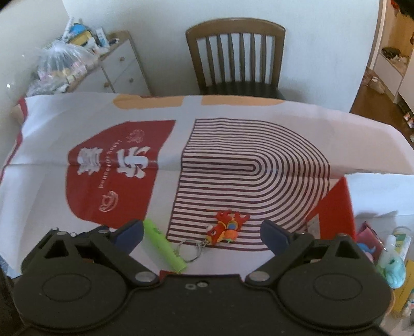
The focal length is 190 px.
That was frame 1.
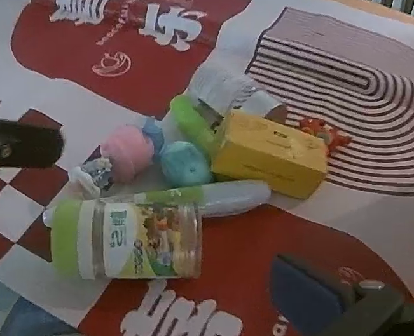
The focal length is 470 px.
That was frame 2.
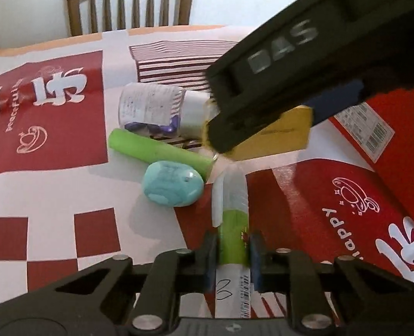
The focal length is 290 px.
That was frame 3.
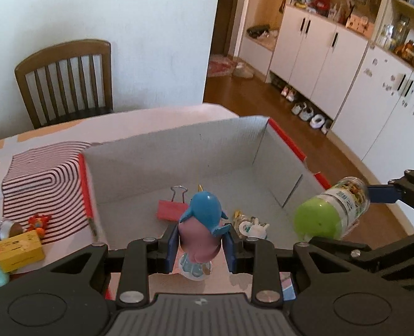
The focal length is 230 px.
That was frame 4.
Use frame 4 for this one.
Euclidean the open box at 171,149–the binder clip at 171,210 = 8.1 centimeters
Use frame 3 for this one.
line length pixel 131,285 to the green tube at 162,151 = 12.2 centimeters
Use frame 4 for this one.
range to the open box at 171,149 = 31.3 centimeters
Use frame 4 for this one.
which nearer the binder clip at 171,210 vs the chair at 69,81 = the binder clip
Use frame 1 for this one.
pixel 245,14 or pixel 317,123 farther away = pixel 245,14
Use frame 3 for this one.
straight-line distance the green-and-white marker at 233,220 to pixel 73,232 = 10.0 centimeters
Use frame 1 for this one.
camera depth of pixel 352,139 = 26.5 centimeters
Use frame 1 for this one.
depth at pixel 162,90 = 108.1 centimeters
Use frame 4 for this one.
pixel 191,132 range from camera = 30.9 centimeters
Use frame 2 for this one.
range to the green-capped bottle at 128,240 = 24.4 centimeters
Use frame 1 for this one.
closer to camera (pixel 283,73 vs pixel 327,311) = pixel 327,311
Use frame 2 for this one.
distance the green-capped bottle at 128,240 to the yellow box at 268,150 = 10.3 centimeters
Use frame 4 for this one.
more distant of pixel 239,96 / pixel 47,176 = pixel 239,96
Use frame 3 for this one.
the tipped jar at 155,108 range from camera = 20.6 centimeters
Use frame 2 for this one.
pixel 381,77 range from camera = 38.3 centimeters
